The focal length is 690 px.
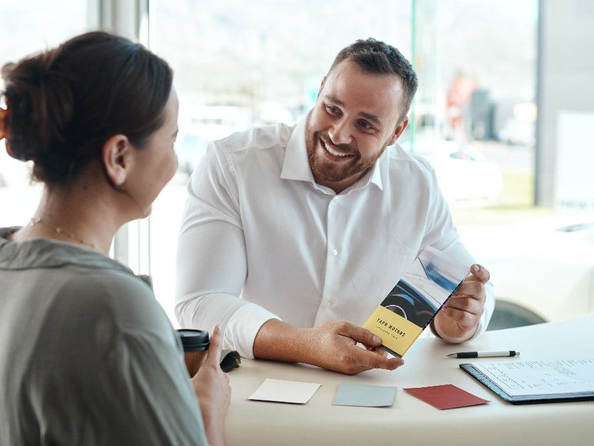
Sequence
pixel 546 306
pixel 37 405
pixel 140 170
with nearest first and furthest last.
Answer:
pixel 37 405 < pixel 140 170 < pixel 546 306

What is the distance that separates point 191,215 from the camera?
2104 mm

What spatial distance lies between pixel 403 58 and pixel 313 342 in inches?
40.7

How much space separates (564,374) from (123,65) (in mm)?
1203

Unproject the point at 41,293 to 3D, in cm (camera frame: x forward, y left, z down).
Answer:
(90, 33, 9)

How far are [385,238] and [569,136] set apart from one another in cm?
282

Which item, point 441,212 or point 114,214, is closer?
point 114,214

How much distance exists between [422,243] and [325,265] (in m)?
0.34

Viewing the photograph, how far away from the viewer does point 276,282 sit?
2.19m

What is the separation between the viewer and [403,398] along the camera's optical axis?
1.45 m

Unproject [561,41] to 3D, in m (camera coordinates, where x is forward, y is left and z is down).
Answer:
(4.95, -1.87, -1.29)

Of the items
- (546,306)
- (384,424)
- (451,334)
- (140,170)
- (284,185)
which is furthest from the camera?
(546,306)

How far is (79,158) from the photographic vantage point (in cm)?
100

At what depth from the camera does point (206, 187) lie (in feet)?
7.04

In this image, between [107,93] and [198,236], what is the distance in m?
1.09

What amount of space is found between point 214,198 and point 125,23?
5.14ft

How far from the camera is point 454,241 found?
2.28m

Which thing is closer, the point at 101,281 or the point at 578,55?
the point at 101,281

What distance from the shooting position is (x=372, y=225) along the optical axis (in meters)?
2.25

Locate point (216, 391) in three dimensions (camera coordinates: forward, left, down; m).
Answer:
(1.25, 0.14, 0.30)

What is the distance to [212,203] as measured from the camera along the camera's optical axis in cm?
213

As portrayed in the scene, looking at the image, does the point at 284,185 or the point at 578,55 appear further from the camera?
the point at 578,55

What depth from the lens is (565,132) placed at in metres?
4.58
